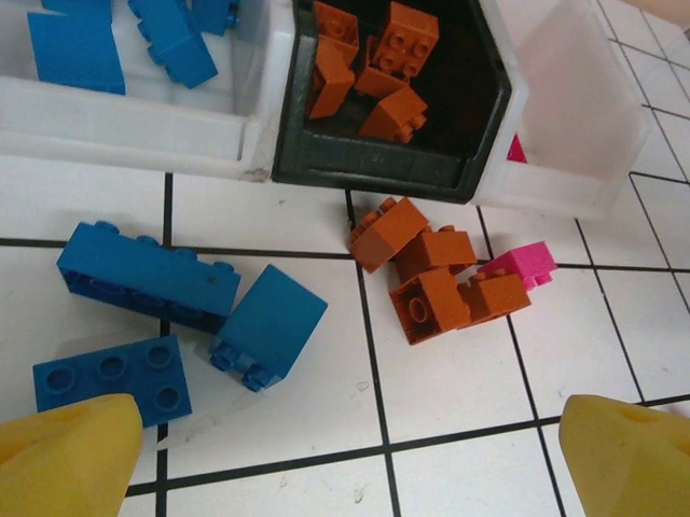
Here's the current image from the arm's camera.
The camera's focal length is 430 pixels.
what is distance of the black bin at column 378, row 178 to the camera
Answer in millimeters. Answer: 226 millimeters
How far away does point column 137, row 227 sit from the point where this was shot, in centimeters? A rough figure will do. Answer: 20 centimeters
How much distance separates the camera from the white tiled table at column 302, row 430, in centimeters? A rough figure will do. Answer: 19 centimeters
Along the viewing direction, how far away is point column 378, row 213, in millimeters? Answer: 226 millimeters
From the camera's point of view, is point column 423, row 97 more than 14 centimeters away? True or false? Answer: true
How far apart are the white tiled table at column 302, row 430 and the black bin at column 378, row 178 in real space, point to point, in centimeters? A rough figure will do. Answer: 13 centimeters
